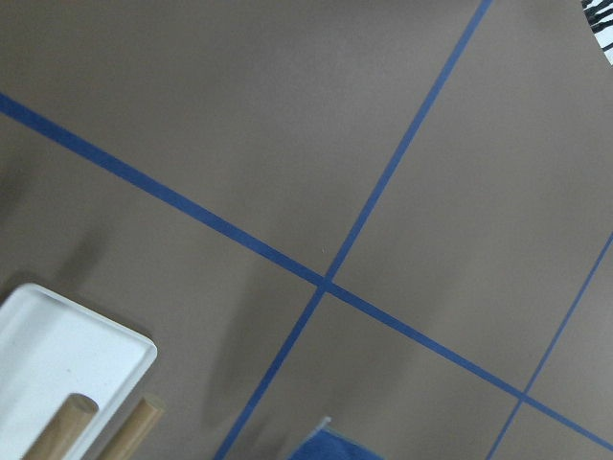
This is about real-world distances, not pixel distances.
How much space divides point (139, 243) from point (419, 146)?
0.26m

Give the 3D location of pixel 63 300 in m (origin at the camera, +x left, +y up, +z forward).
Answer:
(0.163, -0.045, 0.298)

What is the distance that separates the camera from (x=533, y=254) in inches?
21.35

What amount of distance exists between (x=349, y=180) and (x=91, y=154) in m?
0.20

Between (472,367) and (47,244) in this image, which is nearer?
(47,244)

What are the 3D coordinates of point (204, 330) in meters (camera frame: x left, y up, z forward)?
(0.081, -0.077, 0.354)

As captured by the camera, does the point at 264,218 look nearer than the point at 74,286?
No

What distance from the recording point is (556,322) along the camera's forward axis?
1.977 ft

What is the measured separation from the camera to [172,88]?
301mm

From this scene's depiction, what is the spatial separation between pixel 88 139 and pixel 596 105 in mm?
559

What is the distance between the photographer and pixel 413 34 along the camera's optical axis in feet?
1.27

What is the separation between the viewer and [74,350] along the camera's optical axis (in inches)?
12.25

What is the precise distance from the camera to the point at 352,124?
377mm

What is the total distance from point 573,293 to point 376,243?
1.174ft

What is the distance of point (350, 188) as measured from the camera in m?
0.39

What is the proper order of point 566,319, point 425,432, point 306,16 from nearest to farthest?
point 306,16 < point 425,432 < point 566,319

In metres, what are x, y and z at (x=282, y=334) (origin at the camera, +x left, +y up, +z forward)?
(0.022, -0.090, 0.391)

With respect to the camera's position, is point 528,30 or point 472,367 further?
point 472,367

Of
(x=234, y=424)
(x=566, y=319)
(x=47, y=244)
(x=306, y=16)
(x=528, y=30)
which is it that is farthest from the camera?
(x=566, y=319)

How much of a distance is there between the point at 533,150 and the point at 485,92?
0.11m

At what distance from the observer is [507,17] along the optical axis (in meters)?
0.43

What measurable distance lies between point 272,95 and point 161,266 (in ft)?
0.50

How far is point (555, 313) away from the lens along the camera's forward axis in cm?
59.7
